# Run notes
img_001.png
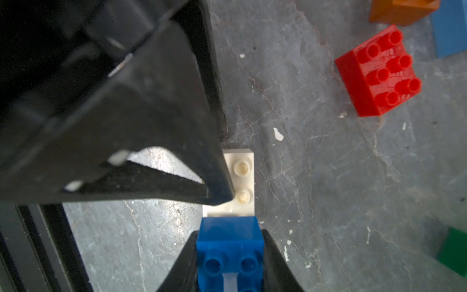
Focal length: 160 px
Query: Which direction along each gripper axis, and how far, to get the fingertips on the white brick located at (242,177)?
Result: Right 0.007 m; up 0.030 m; forward 0.015 m
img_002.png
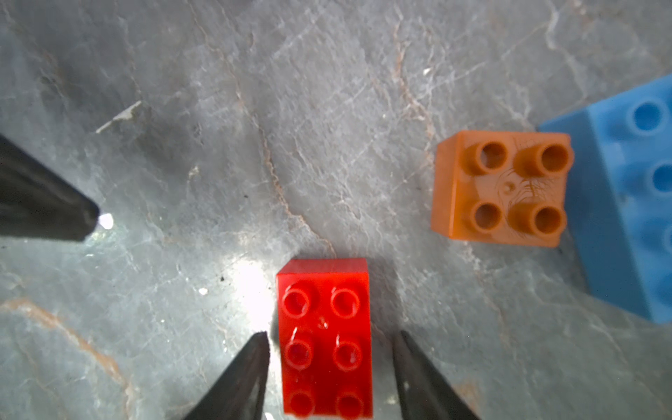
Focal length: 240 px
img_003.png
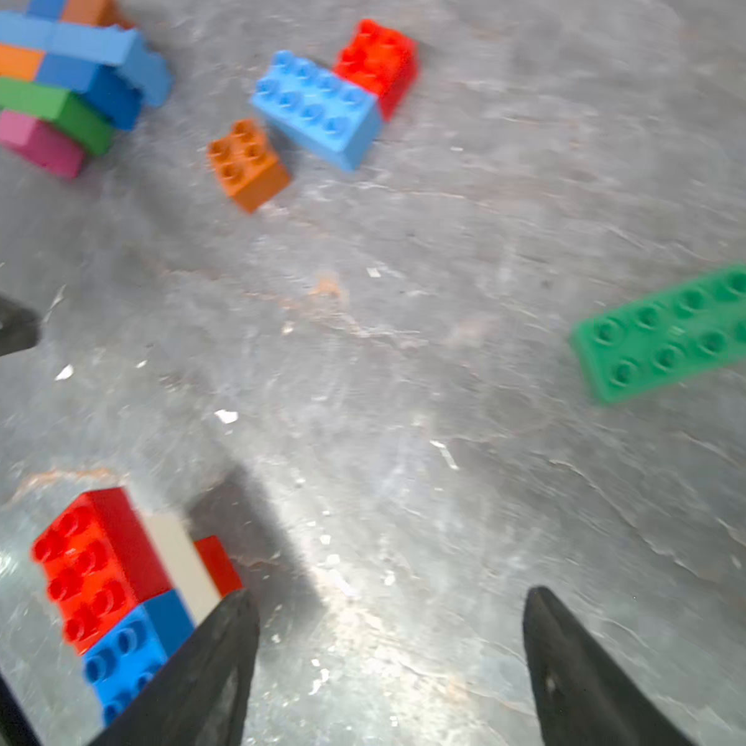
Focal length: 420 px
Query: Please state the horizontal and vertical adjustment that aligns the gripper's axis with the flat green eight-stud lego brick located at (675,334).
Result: Right 0.107 m; up 0.029 m
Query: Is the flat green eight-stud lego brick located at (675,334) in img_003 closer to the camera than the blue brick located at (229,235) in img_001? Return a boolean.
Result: False
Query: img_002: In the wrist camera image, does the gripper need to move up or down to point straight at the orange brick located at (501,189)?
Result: Up
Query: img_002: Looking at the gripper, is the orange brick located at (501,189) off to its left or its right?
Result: Right
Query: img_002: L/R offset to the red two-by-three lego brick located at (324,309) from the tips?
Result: Left 0.002 m
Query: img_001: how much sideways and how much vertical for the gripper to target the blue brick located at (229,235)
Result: Left 0.000 m; up 0.015 m
